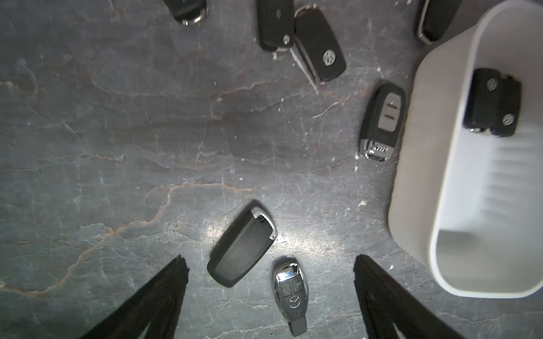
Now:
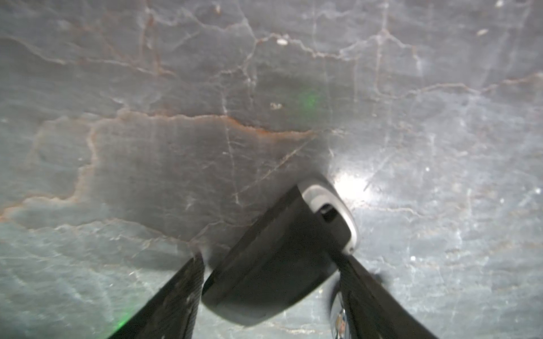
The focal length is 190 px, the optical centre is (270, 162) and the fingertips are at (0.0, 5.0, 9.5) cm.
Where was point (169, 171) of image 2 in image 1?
[198, 206]
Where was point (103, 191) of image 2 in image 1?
[167, 217]
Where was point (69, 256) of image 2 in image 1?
[138, 255]
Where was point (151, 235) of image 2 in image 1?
[183, 239]
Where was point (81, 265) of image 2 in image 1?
[142, 260]
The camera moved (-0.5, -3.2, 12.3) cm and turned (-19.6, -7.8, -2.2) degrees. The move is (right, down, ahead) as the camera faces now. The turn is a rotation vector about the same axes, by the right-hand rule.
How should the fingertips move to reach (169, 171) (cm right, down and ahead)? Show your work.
In image 1: (198, 206)
Lens distortion: small
Corrected for the turn = (198, 206) rotated by (19.6, 7.8, 2.2) degrees = (227, 137)
Disparity in x = 227 − 169 = 58 px
Pixels from centre = 227 − 270 = -43 px
Depth = (focal length × move right − pixels from centre × move ahead) / disparity = (190 × (-0.5) − (-43) × 12.3) / 58 = (-95 − (-528.9)) / 58 = 433.9 / 58 = 7.5 cm
Right of the camera = (x − centre x) × depth / focal length = (169 − 270) × 7.5 / 190 = -4.0 cm
Down from the camera = (y − centre y) × depth / focal length = (171 − 162) × 7.5 / 190 = 0.4 cm
Offset = (right, down, depth) − fingertips = (-4.0, 0.4, 7.5) − (0.0, 5.0, 9.5) = (-4.0, -4.6, -2.0) cm
Between the fingers? no
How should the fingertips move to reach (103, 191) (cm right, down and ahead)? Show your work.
In image 1: (167, 217)
Lens distortion: small
Corrected for the turn = (167, 217) rotated by (19.6, 7.8, 2.2) degrees = (201, 146)
Disparity in x = 201 − 103 = 98 px
Pixels from centre = 201 − 270 = -69 px
Depth = (focal length × move right − pixels from centre × move ahead) / disparity = (190 × (-0.5) − (-69) × 12.3) / 98 = (-95 − (-848.7)) / 98 = 753.7 / 98 = 7.7 cm
Right of the camera = (x − centre x) × depth / focal length = (103 − 270) × 7.7 / 190 = -6.8 cm
Down from the camera = (y − centre y) × depth / focal length = (191 − 162) × 7.7 / 190 = 1.2 cm
Offset = (right, down, depth) − fingertips = (-6.8, 1.2, 7.7) − (0.0, 5.0, 9.5) = (-6.8, -3.8, -1.8) cm
Between the fingers? no
